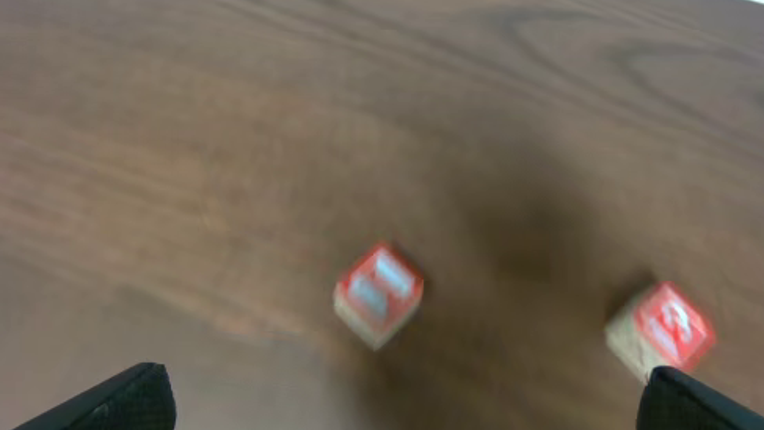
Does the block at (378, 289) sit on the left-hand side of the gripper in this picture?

yep

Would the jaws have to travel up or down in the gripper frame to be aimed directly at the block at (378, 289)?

Shift down.

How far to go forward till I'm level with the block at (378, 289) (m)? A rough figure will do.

Roughly 0.12 m ahead of the tips.

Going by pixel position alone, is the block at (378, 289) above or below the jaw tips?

In the photo, the block at (378, 289) is above the jaw tips.

